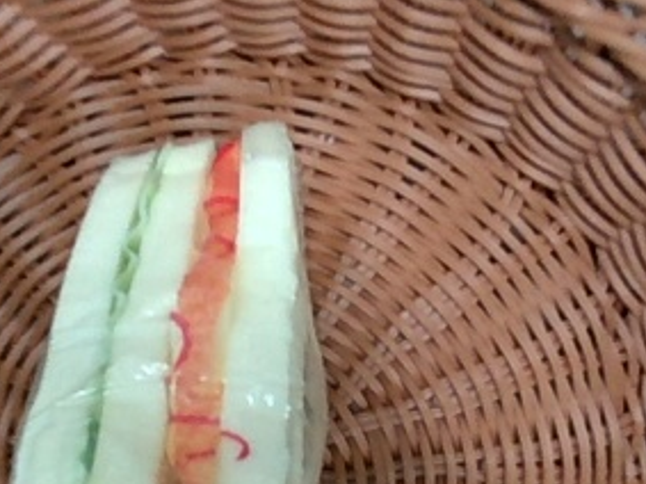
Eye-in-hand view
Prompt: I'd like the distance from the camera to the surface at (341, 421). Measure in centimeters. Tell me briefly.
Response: Seen from the camera, the surface at (341, 421) lies at a depth of 24 cm.

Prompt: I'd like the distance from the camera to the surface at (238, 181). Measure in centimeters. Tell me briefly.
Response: Seen from the camera, the surface at (238, 181) lies at a depth of 20 cm.

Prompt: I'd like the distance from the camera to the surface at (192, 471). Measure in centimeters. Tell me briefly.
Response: Seen from the camera, the surface at (192, 471) lies at a depth of 15 cm.

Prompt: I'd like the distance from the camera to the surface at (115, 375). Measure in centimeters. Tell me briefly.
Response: Seen from the camera, the surface at (115, 375) lies at a depth of 16 cm.

